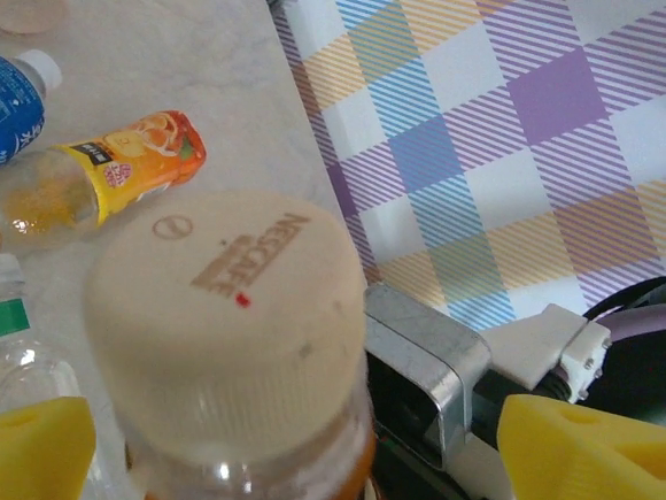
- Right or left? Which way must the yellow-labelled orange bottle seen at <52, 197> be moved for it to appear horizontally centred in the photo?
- right
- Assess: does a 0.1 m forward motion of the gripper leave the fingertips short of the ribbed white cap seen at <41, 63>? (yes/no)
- yes
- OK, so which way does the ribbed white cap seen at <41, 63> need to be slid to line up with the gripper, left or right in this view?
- right
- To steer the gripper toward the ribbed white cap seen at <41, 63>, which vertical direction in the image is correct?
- up
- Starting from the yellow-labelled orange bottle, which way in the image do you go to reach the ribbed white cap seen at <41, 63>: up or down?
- up
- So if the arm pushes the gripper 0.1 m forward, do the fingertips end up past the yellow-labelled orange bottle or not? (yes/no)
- no
